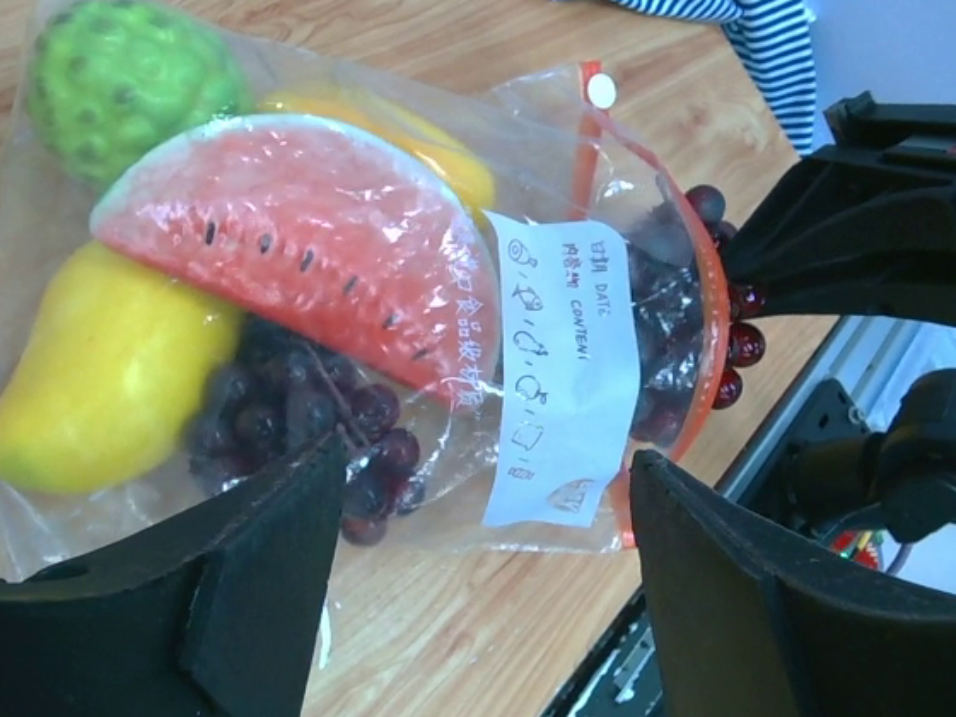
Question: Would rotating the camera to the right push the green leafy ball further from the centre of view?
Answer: yes

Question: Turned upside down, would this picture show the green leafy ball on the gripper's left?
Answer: no

